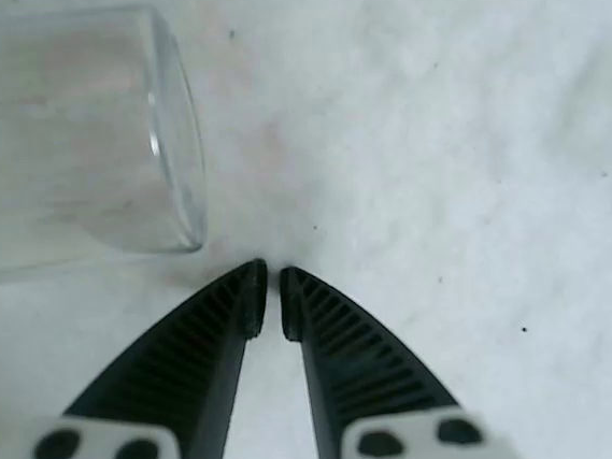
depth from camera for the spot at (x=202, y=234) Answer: The camera is 143mm from the spot at (x=202, y=234).
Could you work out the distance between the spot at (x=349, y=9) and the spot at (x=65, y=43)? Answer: That's roughly 73mm.
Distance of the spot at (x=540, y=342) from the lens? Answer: I'd say 169mm.
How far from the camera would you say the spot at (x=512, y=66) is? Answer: Estimated at 139mm.
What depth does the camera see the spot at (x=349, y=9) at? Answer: The camera is 129mm from the spot at (x=349, y=9).
